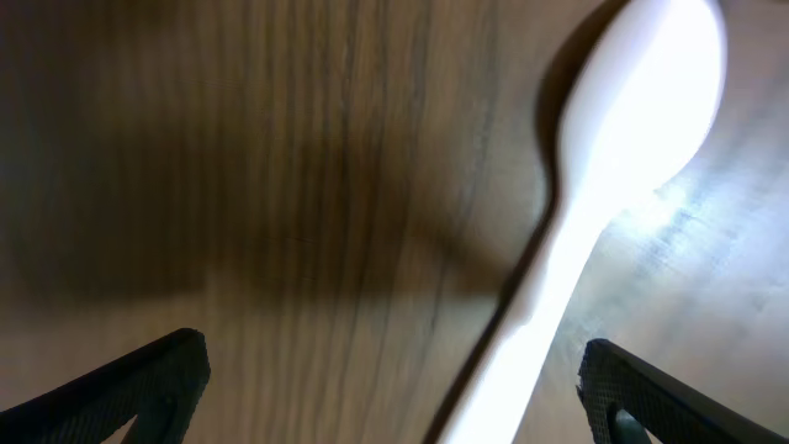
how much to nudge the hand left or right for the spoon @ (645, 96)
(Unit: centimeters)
6.3 centimeters right, roughly.
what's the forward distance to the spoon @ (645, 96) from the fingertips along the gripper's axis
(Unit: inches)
1.2 inches.
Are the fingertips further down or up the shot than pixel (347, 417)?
The fingertips are further up in the shot.
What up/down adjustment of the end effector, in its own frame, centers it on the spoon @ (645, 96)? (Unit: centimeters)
The gripper should go 5.8 centimeters up.
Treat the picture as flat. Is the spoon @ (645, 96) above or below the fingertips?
The spoon @ (645, 96) appears above the fingertips in the picture.
